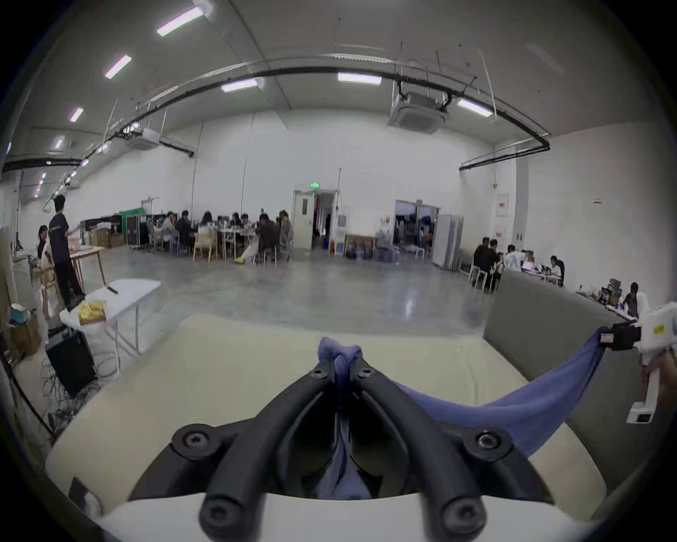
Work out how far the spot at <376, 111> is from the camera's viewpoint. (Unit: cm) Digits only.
549.0
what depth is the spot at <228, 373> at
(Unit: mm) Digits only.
690
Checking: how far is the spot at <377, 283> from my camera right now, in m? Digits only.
3.963
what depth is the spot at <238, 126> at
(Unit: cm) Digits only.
561.6
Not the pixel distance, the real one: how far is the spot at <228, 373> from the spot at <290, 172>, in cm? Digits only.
676.5
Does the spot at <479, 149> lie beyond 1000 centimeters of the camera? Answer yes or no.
no
